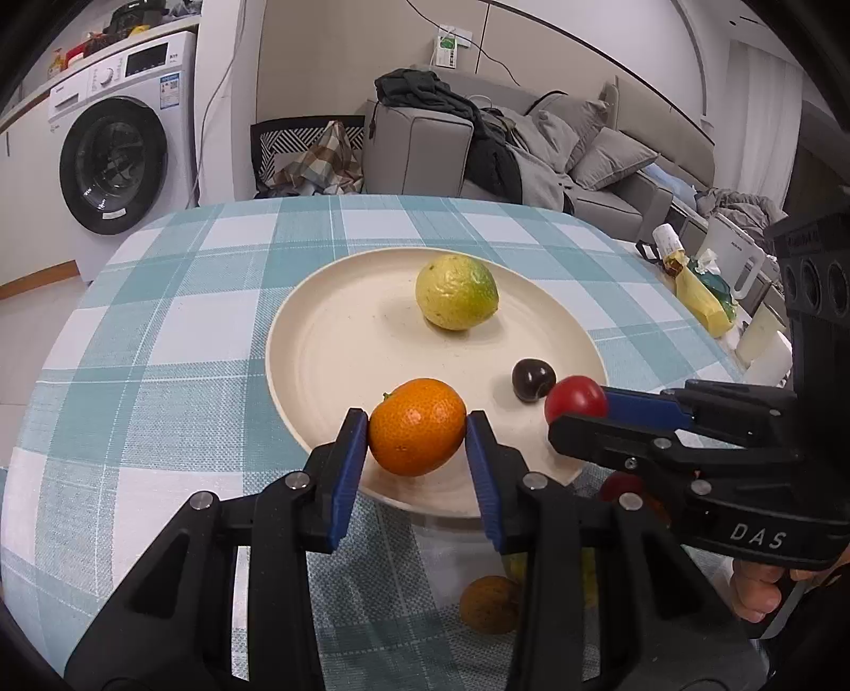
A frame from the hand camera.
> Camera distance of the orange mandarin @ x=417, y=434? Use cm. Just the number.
11.1
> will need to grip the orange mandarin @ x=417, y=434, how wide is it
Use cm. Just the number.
4.0
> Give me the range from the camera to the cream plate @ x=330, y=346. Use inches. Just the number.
7.5
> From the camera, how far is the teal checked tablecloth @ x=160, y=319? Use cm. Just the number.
18.8
